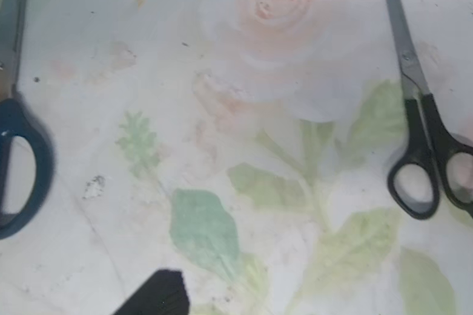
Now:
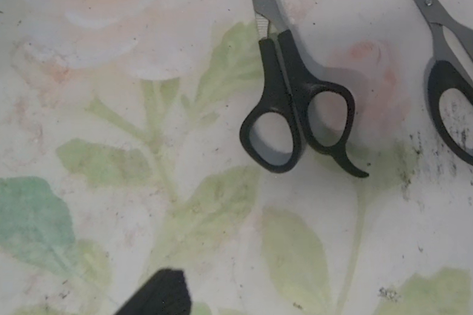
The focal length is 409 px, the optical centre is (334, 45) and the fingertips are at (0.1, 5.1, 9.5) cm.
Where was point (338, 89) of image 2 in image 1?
out of view
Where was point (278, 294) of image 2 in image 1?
out of view
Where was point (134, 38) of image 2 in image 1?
[296, 83]
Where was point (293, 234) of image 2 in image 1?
[427, 276]
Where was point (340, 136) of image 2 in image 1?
out of view
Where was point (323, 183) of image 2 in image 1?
[456, 234]
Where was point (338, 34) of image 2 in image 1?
[472, 102]
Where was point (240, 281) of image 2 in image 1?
[380, 311]
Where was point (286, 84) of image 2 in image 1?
[427, 141]
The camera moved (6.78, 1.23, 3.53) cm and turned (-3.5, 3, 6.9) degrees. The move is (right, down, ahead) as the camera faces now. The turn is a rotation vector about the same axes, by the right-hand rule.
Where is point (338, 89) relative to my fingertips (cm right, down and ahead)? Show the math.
Match in image 1: out of view, so can't triangulate
Depth by eye ~ 19.4 cm
Right of the camera ~ 0.2 cm
Down from the camera ~ 1.9 cm
Offset = (right, down, depth) - fingertips = (0.2, 1.9, 19.4) - (0.1, 5.1, 9.5) = (0.1, -3.2, 9.9) cm
Between the fingers? no
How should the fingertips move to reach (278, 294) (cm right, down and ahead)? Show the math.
Match in image 1: out of view, so can't triangulate
Depth by eye ~ 17.8 cm
Right of the camera ~ -2.5 cm
Down from the camera ~ 10.1 cm
Offset = (right, down, depth) - fingertips = (-2.5, 10.1, 17.8) - (0.1, 5.1, 9.5) = (-2.6, 5.0, 8.3) cm
Between the fingers? no
